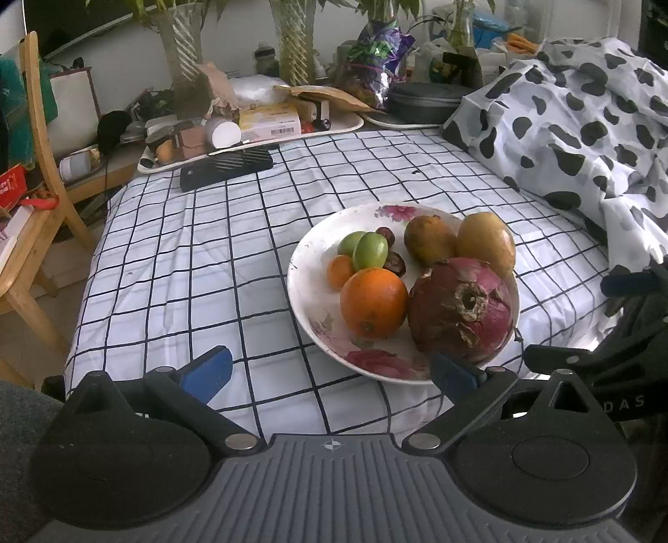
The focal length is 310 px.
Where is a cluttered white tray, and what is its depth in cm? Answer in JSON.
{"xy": [344, 121], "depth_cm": 55.1}
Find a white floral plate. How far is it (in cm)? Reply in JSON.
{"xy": [393, 359], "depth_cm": 22.6}
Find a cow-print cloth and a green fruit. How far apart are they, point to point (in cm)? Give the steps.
Cow-print cloth: at (571, 127), depth ~ 41.7 cm
Green fruit: at (370, 253), depth ~ 24.8 cm
Gap in the image plane ~ 51.8 cm
Depth gap = 41.7 - 24.8 = 16.9 cm
Distance = sqrt(gap in the image plane**2 + depth gap**2) = sqrt(51.8**2 + 16.9**2) = 54.5 cm
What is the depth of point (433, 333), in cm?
18.5
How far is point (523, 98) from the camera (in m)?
0.437
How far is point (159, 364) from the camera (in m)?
0.228
